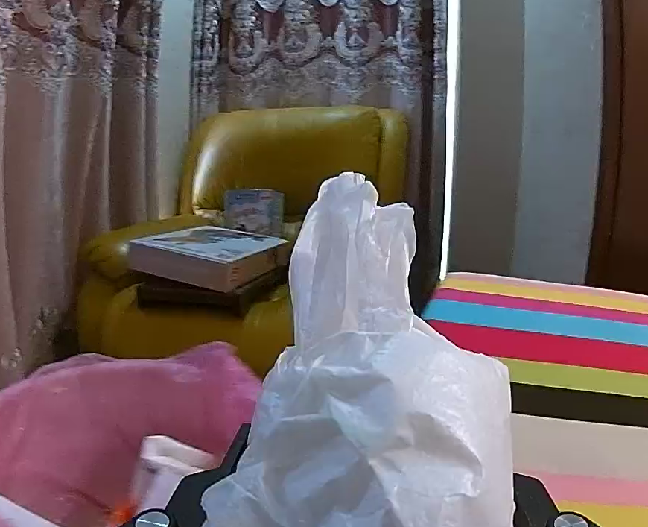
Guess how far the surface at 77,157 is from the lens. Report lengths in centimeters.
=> It's about 127.1 centimeters away.
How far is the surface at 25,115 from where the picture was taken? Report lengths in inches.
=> 39.5 inches.
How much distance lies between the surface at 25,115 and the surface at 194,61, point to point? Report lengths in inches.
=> I get 38.0 inches.
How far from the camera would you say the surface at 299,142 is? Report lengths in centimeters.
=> The camera is 158.9 centimeters from the surface at 299,142.
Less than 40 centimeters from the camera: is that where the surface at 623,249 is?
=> Nope
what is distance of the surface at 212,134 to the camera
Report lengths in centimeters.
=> Looks like 171.9 centimeters.
